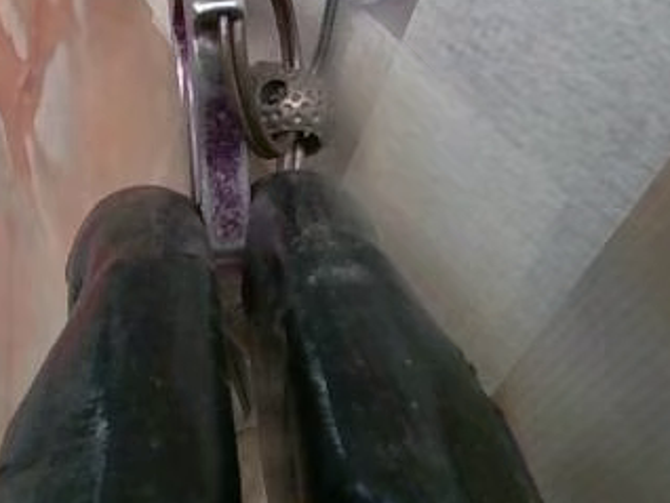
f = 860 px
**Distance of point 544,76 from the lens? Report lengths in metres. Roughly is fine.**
approximately 0.10 metres

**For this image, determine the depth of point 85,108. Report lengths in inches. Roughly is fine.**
approximately 8 inches

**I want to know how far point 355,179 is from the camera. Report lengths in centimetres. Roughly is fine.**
approximately 12 centimetres

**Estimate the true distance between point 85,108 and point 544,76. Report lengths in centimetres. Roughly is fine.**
approximately 13 centimetres

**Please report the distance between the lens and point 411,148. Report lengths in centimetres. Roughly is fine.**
approximately 11 centimetres

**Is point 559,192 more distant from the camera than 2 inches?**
yes

